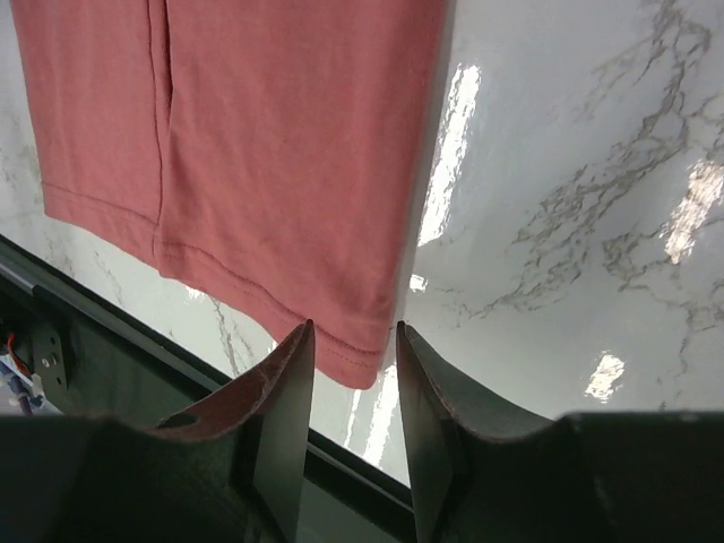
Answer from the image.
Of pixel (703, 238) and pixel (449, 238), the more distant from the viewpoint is pixel (449, 238).
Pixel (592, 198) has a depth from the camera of 0.13 m.
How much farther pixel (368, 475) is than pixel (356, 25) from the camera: 0.07 m.
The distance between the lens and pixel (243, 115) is 0.19 m.
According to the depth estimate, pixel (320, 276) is 0.19 m from the camera.
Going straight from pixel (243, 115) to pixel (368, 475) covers 0.18 m.
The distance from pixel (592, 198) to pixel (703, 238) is 0.03 m.
